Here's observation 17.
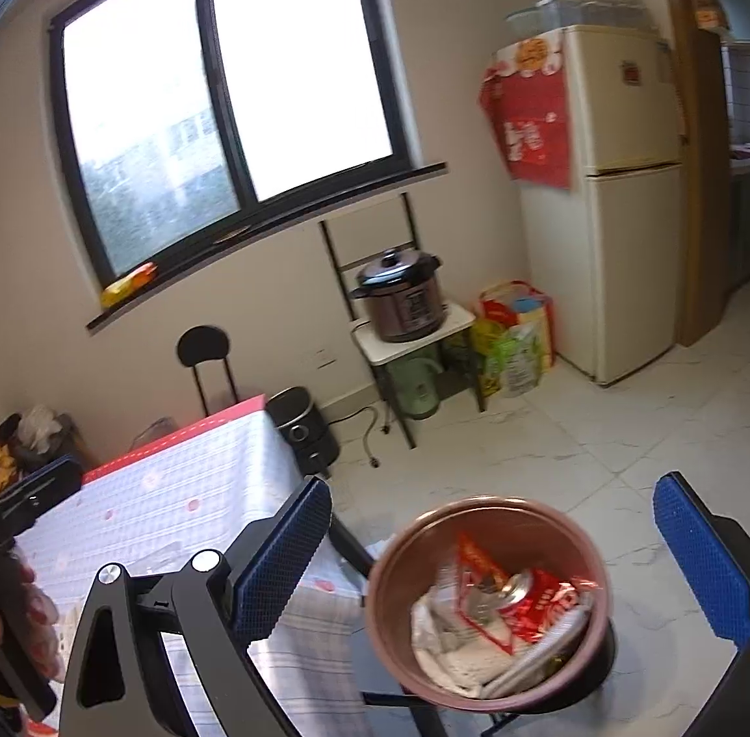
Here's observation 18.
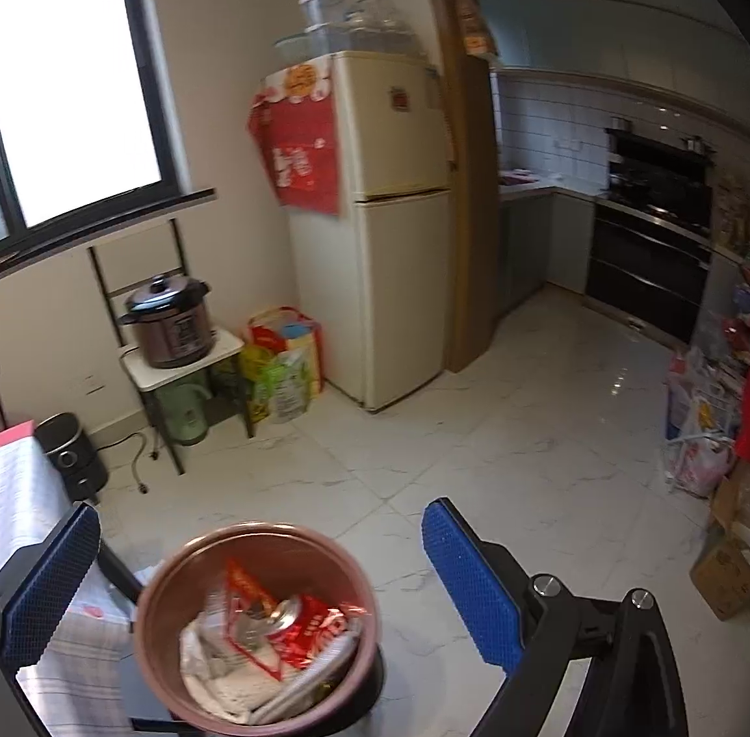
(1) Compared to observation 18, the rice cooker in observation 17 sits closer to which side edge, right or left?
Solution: right
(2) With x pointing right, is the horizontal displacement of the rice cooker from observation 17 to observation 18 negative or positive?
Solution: negative
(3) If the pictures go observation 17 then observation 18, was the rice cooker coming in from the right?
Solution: yes
